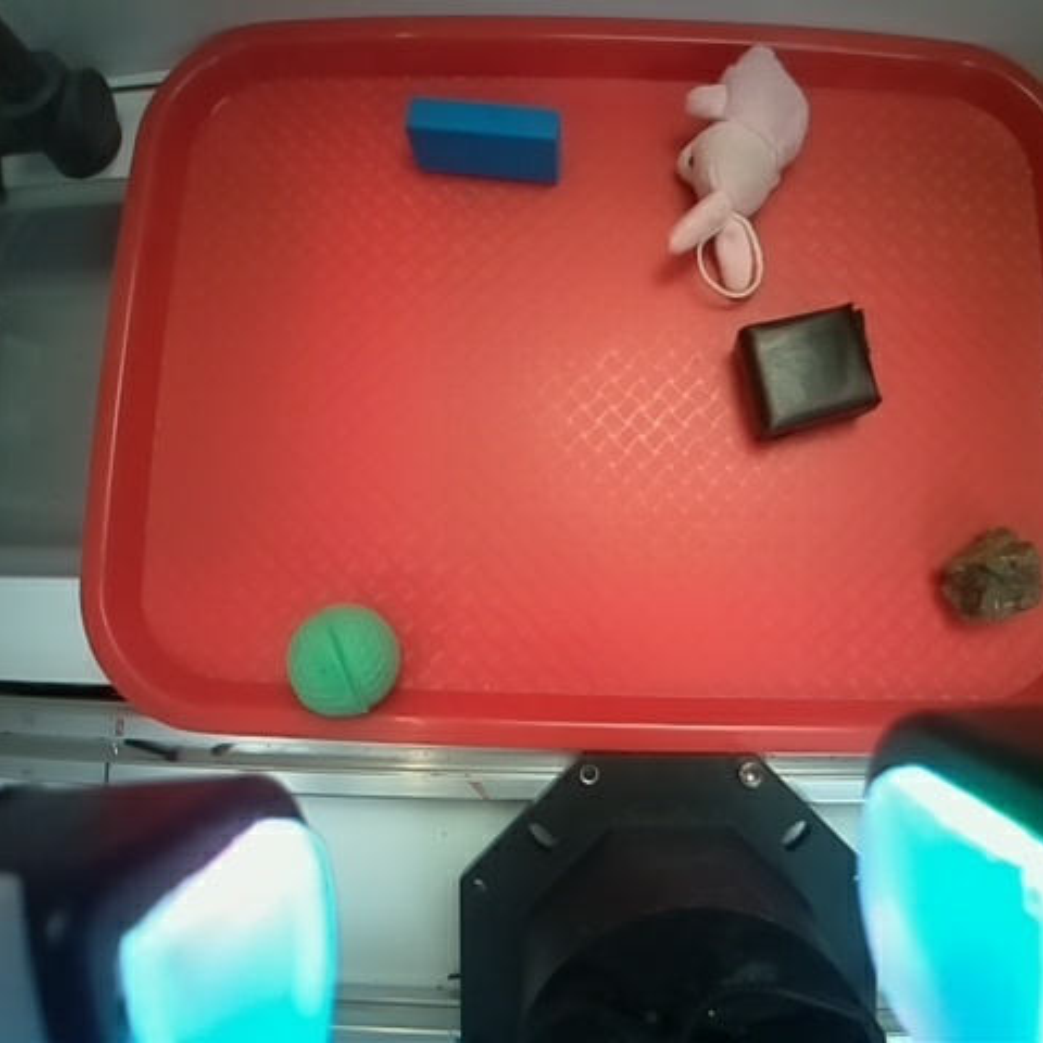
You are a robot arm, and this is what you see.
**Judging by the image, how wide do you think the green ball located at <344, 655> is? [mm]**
Something like 39 millimeters.

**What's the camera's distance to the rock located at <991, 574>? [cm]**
Looks like 26.8 centimeters.

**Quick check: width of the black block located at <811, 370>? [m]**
My estimate is 0.049 meters.

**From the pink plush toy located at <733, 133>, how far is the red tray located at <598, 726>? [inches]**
Around 9.3 inches, point to point.

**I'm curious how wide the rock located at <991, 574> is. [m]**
Probably around 0.038 meters.

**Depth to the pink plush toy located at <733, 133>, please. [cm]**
I'd say 27.9 centimeters.

